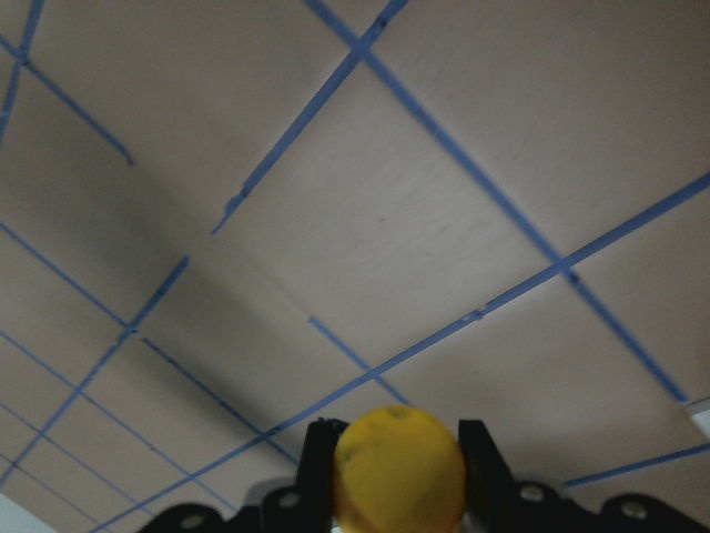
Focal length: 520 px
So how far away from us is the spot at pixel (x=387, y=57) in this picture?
About 38.1 cm
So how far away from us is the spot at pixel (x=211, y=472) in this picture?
About 85.0 cm
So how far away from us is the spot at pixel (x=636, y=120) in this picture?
About 35.4 cm
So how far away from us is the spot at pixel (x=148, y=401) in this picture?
About 78.2 cm
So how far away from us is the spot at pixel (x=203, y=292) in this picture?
About 59.7 cm
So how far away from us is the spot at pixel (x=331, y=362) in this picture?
About 59.8 cm
